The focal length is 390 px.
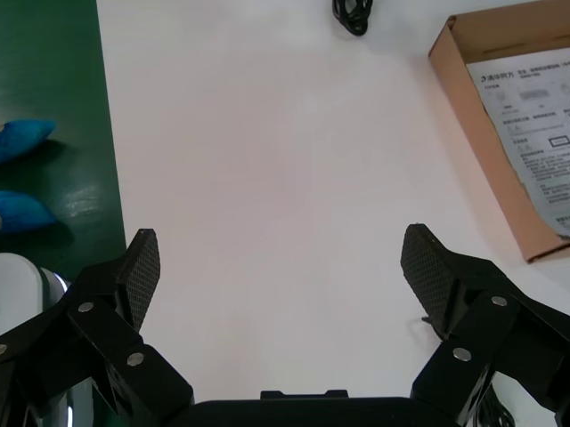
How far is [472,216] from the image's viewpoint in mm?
367

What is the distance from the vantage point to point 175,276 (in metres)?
0.322

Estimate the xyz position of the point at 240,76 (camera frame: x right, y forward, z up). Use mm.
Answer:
(-47, 410, 145)

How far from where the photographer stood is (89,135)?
45.93 inches

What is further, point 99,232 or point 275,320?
point 99,232

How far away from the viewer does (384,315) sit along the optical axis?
0.326 meters

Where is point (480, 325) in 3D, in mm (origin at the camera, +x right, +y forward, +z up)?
(45, 92, -26)

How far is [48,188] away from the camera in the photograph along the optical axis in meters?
1.088

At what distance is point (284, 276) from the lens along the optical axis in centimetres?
33.1

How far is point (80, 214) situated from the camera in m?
1.067

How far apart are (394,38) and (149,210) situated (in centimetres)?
33.0

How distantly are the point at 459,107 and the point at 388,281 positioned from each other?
0.196 meters

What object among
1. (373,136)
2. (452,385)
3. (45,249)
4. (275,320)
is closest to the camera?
(452,385)

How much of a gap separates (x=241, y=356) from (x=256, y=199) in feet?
0.447

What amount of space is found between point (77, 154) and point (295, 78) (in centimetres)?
96.9

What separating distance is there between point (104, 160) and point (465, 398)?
122.9 cm

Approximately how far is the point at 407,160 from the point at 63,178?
1.060 metres

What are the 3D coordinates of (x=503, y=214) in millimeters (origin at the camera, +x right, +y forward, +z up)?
(200, 371, -1)

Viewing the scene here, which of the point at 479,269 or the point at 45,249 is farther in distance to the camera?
the point at 45,249

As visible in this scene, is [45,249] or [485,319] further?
[45,249]

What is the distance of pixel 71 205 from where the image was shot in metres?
1.074

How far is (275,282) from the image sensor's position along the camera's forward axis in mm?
328

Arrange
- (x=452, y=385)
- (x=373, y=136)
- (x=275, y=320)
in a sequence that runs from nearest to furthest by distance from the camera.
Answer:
(x=452, y=385) < (x=275, y=320) < (x=373, y=136)
